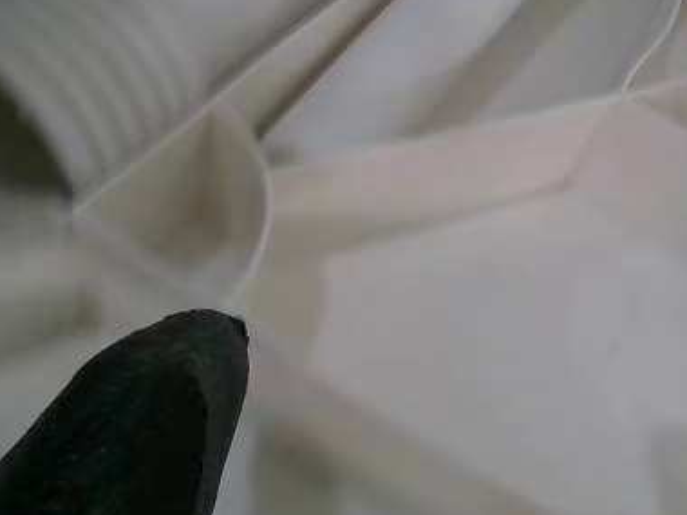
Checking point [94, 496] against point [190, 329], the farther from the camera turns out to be point [190, 329].
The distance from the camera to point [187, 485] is 3.3 inches.
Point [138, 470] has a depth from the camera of 2.8 inches.
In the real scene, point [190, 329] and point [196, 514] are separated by 0.8 inches, point to point.
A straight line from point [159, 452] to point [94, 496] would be 0.5 inches long.
